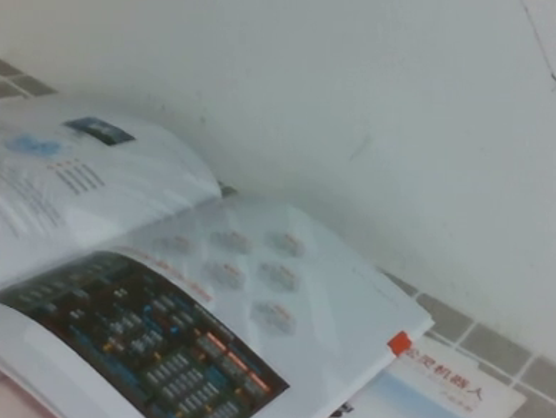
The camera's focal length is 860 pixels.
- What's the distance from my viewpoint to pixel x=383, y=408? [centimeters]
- 52.4 centimeters
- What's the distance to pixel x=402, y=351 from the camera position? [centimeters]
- 57.6 centimeters
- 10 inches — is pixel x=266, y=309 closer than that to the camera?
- No
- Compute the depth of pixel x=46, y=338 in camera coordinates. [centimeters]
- 48.4 centimeters
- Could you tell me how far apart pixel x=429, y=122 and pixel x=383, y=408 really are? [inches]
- 8.0 inches
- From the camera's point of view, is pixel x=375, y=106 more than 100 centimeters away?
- No
